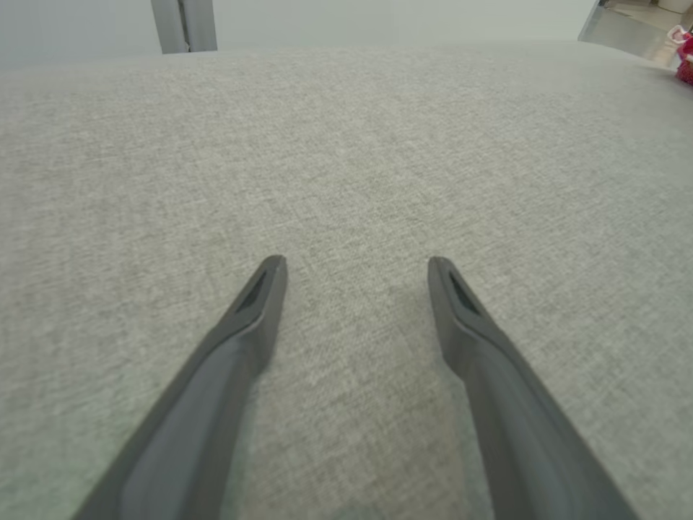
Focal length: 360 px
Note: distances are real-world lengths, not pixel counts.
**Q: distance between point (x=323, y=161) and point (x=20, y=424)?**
Roughly 12.0 centimetres.

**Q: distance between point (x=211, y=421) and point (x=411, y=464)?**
Roughly 4.4 centimetres.

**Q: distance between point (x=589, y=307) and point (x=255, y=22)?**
Roughly 57.3 centimetres.

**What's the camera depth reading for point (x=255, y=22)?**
It's roughly 50.0 centimetres from the lens.

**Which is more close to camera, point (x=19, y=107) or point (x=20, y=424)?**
The nearer one is point (x=20, y=424).

